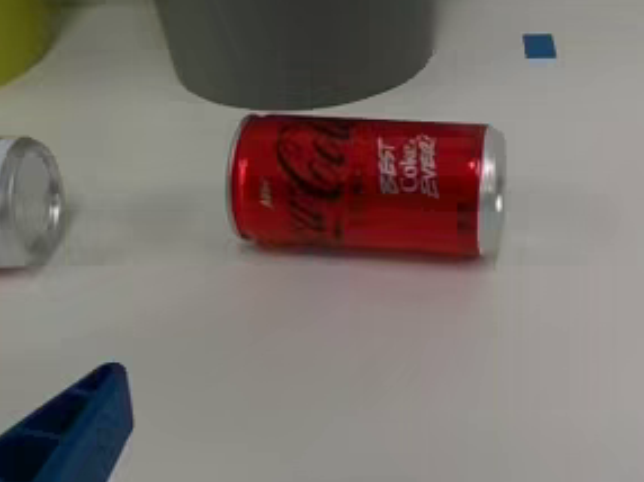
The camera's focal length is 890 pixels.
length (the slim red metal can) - 0.11 m.
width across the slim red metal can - 0.05 m.
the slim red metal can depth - 0.33 m.
